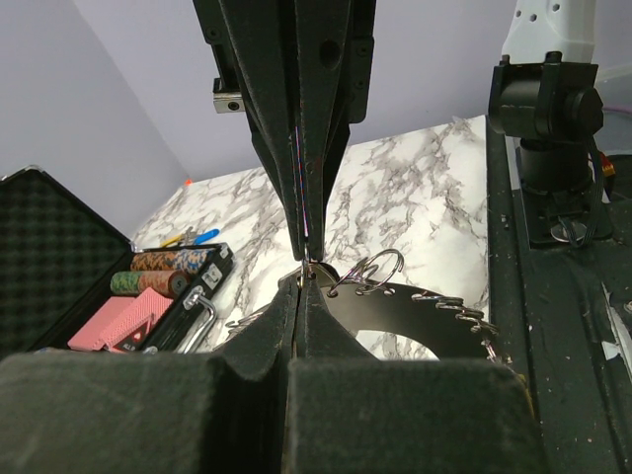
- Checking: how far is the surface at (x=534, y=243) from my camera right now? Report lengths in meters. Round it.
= 0.38
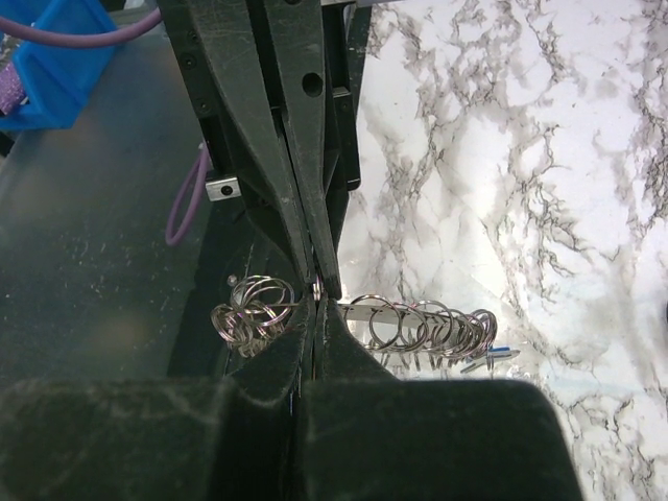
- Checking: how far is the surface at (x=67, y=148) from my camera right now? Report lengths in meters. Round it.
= 0.60
